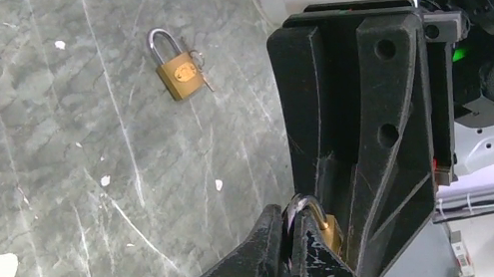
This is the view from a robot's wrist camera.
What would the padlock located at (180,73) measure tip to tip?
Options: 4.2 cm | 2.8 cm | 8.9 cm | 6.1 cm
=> 6.1 cm
